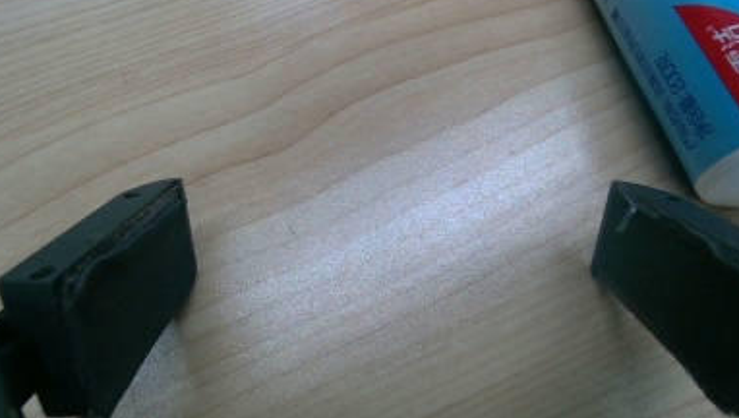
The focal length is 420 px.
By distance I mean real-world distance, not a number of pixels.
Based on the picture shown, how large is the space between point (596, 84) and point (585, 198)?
3.8cm

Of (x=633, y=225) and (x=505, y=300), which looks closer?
(x=633, y=225)

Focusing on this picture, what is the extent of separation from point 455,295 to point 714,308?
0.048 metres

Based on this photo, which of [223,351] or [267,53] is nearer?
[223,351]

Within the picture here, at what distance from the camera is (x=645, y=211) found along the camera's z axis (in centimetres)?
7.0

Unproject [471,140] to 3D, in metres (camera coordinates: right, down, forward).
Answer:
(0.027, -0.018, 0.112)

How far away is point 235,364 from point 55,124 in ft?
0.268

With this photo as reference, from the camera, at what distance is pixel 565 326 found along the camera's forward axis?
9.5 centimetres

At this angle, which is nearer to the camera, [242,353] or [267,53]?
[242,353]

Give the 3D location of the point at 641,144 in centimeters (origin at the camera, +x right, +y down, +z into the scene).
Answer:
(7.4, -1.8, 11.3)

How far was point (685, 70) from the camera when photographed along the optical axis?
94 millimetres

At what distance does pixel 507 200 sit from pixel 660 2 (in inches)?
2.37

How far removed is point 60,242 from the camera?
63 millimetres

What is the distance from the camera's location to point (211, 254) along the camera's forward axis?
0.327 ft

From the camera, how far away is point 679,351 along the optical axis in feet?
0.217

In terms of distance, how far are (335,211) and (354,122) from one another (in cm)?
2.6

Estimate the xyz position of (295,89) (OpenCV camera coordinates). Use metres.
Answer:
(-0.021, -0.033, 0.117)

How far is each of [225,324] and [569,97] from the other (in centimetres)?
10.9

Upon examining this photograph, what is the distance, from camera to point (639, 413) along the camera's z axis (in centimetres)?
8.9

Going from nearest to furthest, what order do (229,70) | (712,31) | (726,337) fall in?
1. (726,337)
2. (712,31)
3. (229,70)

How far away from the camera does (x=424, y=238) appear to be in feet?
0.335

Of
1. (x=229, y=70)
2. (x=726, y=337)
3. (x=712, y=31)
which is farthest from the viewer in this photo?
(x=229, y=70)

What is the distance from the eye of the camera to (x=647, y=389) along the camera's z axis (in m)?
0.091
